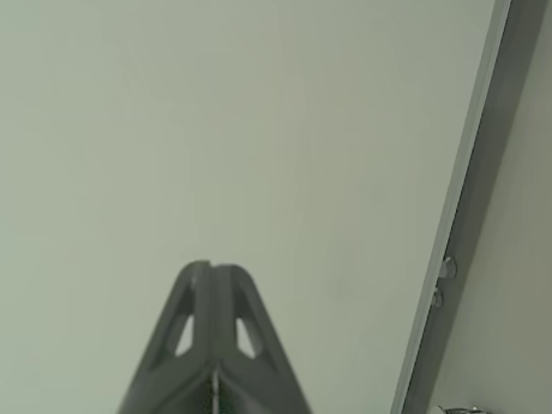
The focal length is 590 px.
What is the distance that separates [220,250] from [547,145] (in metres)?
0.437

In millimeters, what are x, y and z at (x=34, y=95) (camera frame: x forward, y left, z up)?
(686, 292, 135)

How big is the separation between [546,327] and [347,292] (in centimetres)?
26.3

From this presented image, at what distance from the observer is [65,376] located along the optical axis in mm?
878

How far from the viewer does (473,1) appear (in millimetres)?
742

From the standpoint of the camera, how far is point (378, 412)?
103.7 cm

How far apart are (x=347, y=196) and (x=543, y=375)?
0.333 meters

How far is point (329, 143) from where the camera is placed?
789 millimetres

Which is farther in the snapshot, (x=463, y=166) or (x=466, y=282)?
(x=466, y=282)

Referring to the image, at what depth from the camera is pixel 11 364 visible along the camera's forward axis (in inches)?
33.49

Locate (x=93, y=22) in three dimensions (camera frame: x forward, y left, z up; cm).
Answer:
(66.5, 21.1, 21.3)

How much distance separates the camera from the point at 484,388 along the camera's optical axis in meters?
0.913

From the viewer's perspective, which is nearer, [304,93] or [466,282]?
[304,93]

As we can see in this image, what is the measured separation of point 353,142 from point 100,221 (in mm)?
353

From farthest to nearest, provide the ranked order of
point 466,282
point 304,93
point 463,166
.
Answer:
point 466,282 > point 463,166 > point 304,93

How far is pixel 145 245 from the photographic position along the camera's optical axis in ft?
2.640

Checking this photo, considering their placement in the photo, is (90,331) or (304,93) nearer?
(304,93)

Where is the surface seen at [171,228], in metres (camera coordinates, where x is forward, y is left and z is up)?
(0.800, 0.145, -0.031)

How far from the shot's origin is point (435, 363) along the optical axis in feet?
3.452

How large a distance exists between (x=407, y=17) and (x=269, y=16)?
0.165 meters

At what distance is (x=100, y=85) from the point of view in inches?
27.45

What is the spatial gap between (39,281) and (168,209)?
0.216 meters

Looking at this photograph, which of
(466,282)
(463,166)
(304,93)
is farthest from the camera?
(466,282)
